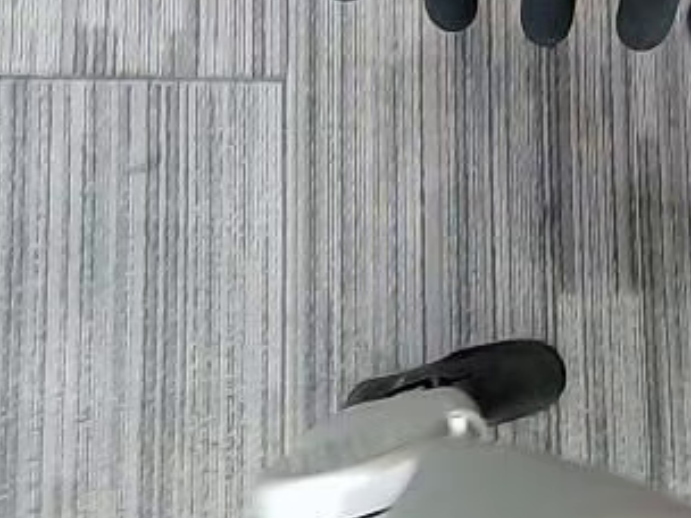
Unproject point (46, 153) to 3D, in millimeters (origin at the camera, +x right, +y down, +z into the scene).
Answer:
(-240, -90, 650)

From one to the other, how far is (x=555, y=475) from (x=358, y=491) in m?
0.085

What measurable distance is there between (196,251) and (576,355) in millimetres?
335

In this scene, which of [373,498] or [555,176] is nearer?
[373,498]

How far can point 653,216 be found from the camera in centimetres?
59.7

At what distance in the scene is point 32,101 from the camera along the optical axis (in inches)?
25.73

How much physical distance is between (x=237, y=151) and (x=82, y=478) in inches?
11.33

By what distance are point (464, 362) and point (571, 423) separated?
11.5cm

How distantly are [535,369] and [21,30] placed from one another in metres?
0.518

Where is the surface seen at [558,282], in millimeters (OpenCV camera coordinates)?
(185, 22, 605)

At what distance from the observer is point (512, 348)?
0.593 m

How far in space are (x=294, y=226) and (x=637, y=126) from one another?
317mm

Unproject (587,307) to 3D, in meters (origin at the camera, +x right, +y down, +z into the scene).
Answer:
(0.211, 0.044, 0.602)

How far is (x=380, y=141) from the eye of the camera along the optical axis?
62.5cm

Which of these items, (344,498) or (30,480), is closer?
(344,498)

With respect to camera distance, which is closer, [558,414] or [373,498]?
[373,498]

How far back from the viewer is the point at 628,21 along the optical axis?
0.523 feet

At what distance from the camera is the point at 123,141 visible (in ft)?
2.116

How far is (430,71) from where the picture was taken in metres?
0.621

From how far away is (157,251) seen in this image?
64.0cm

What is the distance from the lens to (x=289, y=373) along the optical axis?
0.627 m
